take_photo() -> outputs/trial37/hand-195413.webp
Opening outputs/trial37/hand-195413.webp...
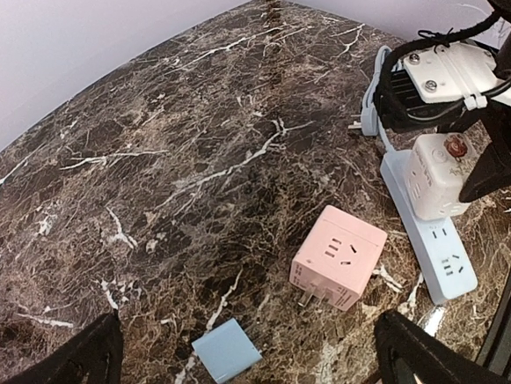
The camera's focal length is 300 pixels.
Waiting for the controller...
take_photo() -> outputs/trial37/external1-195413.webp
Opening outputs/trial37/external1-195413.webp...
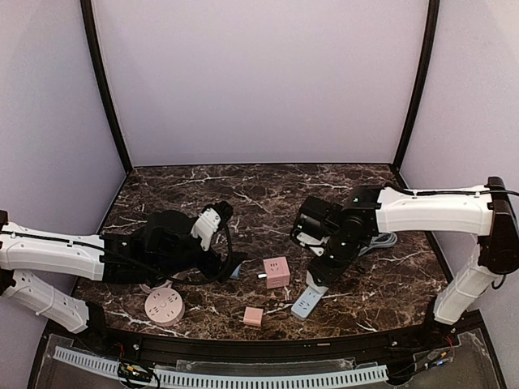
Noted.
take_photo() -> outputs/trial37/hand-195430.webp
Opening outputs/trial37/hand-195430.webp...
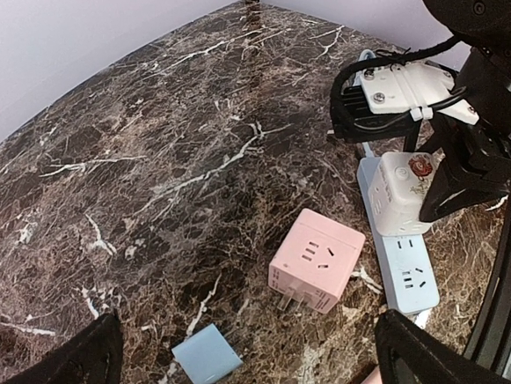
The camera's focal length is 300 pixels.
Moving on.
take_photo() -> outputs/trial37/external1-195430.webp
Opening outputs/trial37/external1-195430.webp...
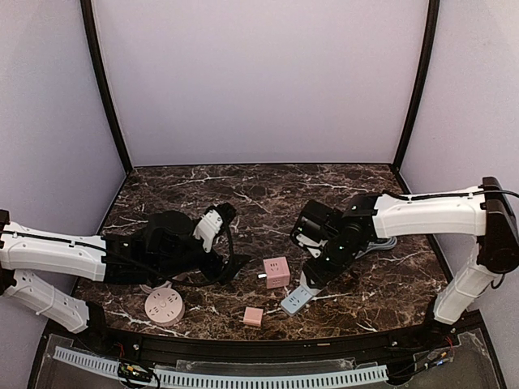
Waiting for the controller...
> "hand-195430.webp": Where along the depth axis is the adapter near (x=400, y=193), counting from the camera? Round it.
22 cm
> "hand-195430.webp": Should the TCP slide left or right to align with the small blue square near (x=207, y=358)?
left
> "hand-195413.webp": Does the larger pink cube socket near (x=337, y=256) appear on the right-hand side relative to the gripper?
yes
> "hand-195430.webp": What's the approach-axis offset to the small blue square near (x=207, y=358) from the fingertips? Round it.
7 cm
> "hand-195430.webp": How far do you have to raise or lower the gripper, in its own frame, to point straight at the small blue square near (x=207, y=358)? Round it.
down: 13 cm
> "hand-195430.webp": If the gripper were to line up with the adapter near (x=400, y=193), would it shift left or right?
right
